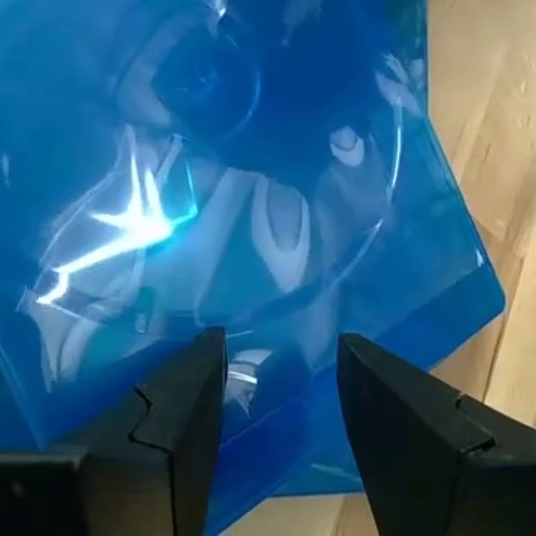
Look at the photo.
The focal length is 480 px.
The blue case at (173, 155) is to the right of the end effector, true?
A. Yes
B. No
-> B
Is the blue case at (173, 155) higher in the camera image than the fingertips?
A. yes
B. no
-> A
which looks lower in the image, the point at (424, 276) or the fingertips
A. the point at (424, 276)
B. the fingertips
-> B
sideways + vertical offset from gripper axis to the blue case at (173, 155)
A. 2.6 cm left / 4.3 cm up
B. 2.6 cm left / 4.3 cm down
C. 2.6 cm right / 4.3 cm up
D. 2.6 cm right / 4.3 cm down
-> A
